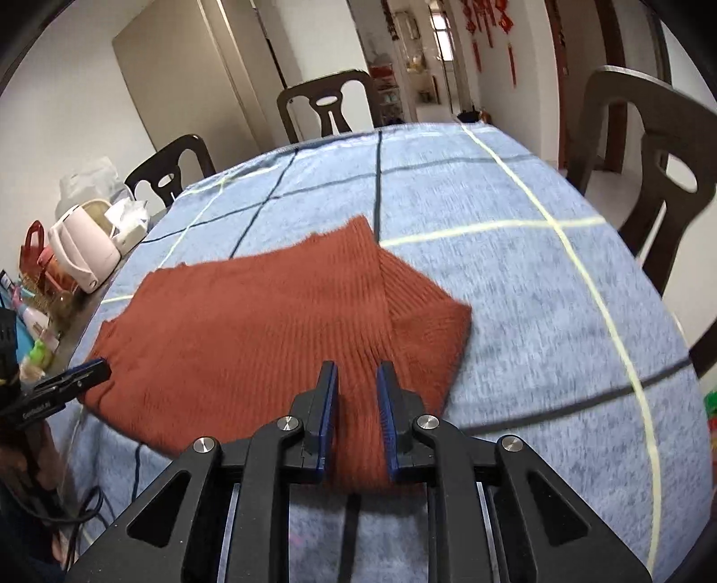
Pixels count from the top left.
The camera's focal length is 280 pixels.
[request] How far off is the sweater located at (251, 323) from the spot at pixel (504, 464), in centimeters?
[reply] It's about 17.1 centimeters.
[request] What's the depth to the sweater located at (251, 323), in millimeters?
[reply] 182 millimeters, roughly.
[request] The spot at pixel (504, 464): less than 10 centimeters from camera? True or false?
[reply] True.
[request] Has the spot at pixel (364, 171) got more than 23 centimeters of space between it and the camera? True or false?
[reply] True.
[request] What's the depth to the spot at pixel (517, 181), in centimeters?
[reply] Its depth is about 24.6 centimeters.
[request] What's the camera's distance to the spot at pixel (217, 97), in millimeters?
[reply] Somewhere near 804 millimeters.
